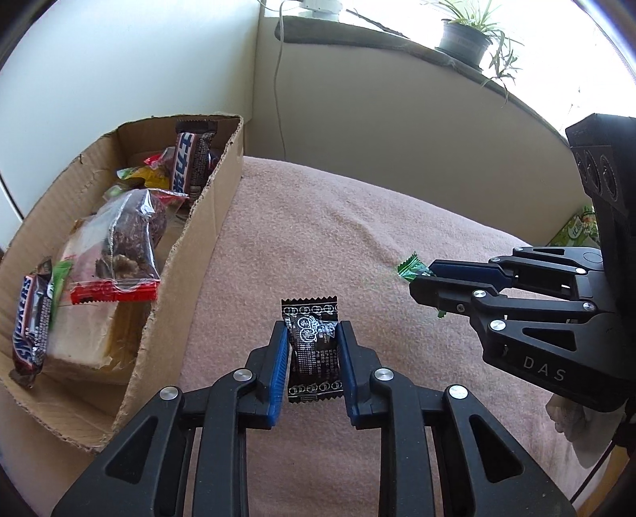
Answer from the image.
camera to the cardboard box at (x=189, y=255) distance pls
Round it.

about 0.12 m

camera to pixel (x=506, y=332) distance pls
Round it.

about 0.07 m

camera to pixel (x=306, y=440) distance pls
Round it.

about 0.11 m

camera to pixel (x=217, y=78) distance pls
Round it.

about 0.38 m

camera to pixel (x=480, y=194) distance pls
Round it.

about 0.63 m

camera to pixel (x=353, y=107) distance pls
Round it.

about 0.54 m

